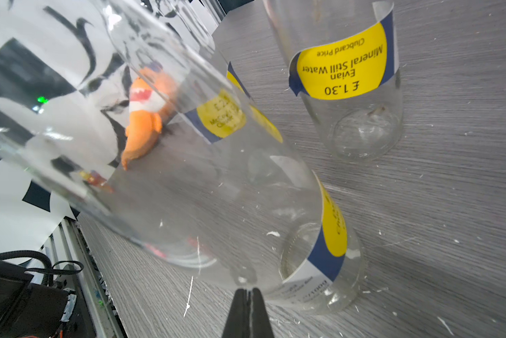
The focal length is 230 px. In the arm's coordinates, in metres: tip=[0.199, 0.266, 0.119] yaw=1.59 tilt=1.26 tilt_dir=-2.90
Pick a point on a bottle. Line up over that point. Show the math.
Bottle: pixel (331, 8)
Where the gripper would land: (334, 335)
Error right in the image ≈ 0.071 m
Error up in the image ≈ 0.107 m
Image right, in the arm's axes = (cos(yaw), sin(yaw)) = (cos(1.59), sin(1.59)) = (-0.019, 1.000)
Image up, in the arm's axes = (-sin(yaw), cos(yaw)) = (-1.000, -0.019)
Move = error right · image right + error up · image up = 0.071 · (-0.019, 1.000) + 0.107 · (-1.000, -0.019) = (-0.108, 0.069) m
New position = tip + move = (0.199, 0.266) + (-0.108, 0.069) = (0.091, 0.335) m
Length of the move = √((-0.108)² + 0.069²) = 0.128 m
Already lined up (within 0.02 m)? 0.128 ≥ 0.02, so no
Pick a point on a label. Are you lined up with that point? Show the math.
Label: pixel (338, 70)
Where the gripper would land: (334, 335)
Error right in the image ≈ 0.064 m
Error up in the image ≈ 0.105 m
Image right, in the arm's axes = (cos(yaw), sin(yaw)) = (cos(1.59), sin(1.59)) = (-0.019, 1.000)
Image up, in the arm's axes = (-sin(yaw), cos(yaw)) = (-1.000, -0.019)
Move = error right · image right + error up · image up = 0.064 · (-0.019, 1.000) + 0.105 · (-1.000, -0.019) = (-0.106, 0.062) m
New position = tip + move = (0.199, 0.266) + (-0.106, 0.062) = (0.093, 0.328) m
Length of the move = √((-0.106)² + 0.062²) = 0.123 m
Lined up (within 0.02 m)? 0.123 ≥ 0.02, so no
